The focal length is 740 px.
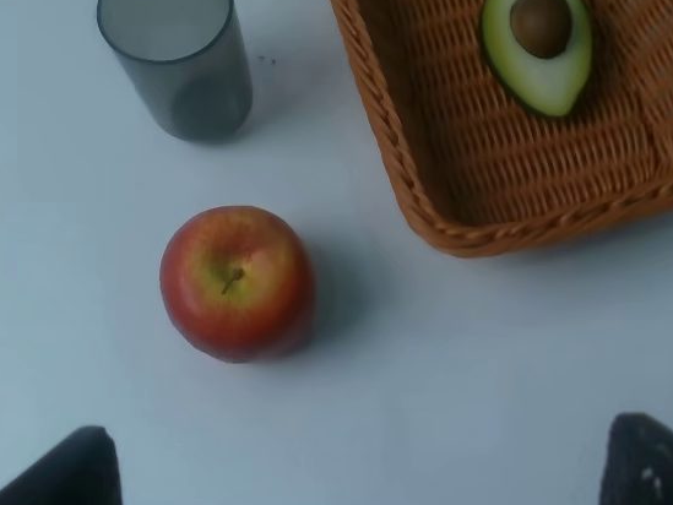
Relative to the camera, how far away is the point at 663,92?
1.418 feet

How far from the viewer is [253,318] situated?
36.1 cm

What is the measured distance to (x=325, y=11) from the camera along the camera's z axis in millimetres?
496

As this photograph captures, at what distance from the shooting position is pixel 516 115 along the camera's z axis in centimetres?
45.1

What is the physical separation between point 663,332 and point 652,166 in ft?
0.318

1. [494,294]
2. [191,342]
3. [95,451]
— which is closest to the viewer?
[95,451]

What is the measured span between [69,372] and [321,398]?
0.143 meters

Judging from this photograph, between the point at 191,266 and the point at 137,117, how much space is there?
0.152 metres

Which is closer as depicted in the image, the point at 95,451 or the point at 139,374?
the point at 95,451

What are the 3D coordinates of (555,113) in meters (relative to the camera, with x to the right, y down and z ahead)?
(0.123, -0.078, 0.420)

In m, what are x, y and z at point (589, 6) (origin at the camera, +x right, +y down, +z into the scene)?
(0.159, -0.155, 0.476)

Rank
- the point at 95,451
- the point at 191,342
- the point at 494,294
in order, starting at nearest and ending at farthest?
the point at 95,451, the point at 191,342, the point at 494,294

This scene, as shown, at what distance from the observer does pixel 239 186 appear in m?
0.456

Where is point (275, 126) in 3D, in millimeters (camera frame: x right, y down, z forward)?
(-39, -79, 469)

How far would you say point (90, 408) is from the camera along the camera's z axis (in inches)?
16.29

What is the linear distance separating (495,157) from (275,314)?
0.556 feet

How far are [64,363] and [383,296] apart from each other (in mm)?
185

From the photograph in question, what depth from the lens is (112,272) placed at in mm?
440

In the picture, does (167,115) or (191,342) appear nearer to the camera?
(191,342)

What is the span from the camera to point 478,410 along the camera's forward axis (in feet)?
1.338

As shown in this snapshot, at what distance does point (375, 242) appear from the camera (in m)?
0.442

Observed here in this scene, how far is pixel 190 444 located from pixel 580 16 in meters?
0.321
